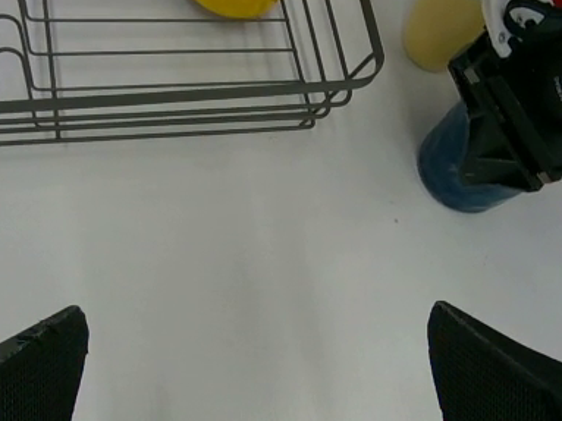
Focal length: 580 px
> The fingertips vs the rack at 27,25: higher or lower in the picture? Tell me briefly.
The fingertips are lower in the picture.
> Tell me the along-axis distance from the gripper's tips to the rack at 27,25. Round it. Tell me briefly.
33 cm in the pointing direction.
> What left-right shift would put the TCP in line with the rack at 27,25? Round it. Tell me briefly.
Something like 18 cm left.
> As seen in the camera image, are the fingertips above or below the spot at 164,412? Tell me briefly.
In the camera image, the fingertips are above the spot at 164,412.
